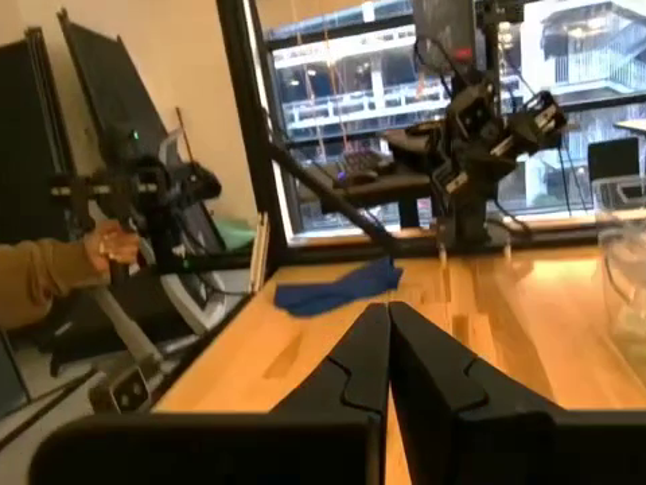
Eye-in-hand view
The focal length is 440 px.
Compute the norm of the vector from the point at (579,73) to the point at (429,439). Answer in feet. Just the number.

13

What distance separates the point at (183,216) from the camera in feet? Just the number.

3

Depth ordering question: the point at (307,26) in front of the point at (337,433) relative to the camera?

No.

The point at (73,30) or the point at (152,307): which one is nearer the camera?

point at (152,307)

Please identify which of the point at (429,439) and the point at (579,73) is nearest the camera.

point at (429,439)

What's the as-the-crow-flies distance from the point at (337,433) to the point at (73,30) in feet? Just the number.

10

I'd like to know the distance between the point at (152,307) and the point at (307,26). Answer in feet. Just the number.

10

